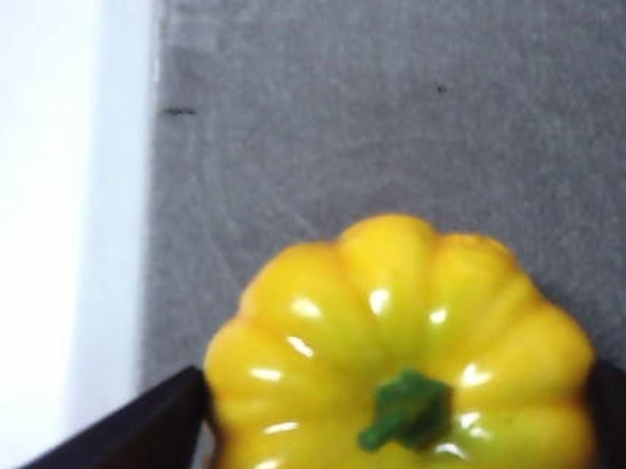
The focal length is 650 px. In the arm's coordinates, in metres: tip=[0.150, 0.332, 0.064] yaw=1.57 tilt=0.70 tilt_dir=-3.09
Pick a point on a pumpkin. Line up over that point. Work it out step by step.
Pumpkin: pixel (403, 452)
Spot straight below the gripper: (401, 387)
Offset right in the picture: about 0.000 m
Offset up in the picture: about -0.011 m
Picture right, in the arm's axes = (cos(yaw), sin(yaw)) = (cos(1.57), sin(1.57)) = (0.001, 1.000)
Picture up, in the arm's axes = (-sin(yaw), cos(yaw)) = (-1.000, 0.001)
Move = offset right * picture right + offset up * picture up = 0.000 * (0.001, 1.000) + (-0.011) * (-1.000, 0.001) = (0.011, 0.000) m
Goal = tip + move = (0.150, 0.332) + (0.011, 0.000) = (0.161, 0.332) m
Length of the move = sqrt(0.011^2 + 0.000^2) = 0.011 m
Lined up before the move (within 0.02 m)? 0.011 < 0.02, so yes
